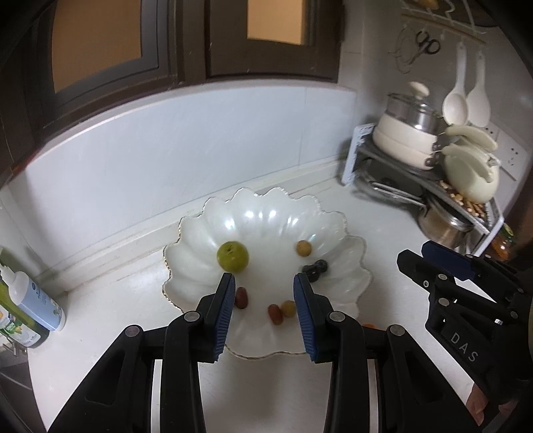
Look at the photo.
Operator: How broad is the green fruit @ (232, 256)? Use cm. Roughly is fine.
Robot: I'd put it at 5 cm.
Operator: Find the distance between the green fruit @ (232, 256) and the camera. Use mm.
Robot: I'd estimate 285 mm.
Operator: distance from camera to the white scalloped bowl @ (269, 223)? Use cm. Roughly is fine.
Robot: It's about 37 cm away.
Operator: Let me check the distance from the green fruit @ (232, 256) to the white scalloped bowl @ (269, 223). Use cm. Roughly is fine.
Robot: It's about 11 cm.
